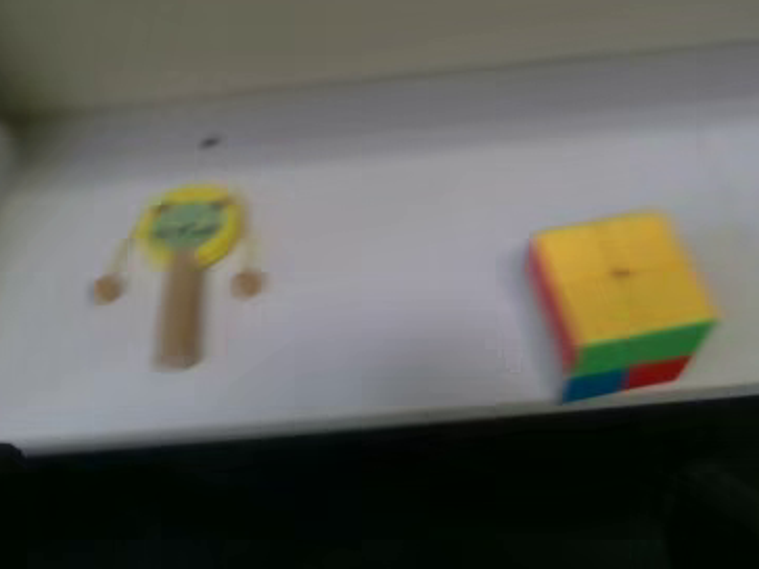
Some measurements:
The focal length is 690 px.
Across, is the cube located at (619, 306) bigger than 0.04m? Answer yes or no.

Yes.

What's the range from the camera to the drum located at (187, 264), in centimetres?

Looks like 32.0cm.

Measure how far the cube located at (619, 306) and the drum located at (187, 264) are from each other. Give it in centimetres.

Looks like 19.0cm.

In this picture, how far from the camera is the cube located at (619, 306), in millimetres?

Looks like 239mm.

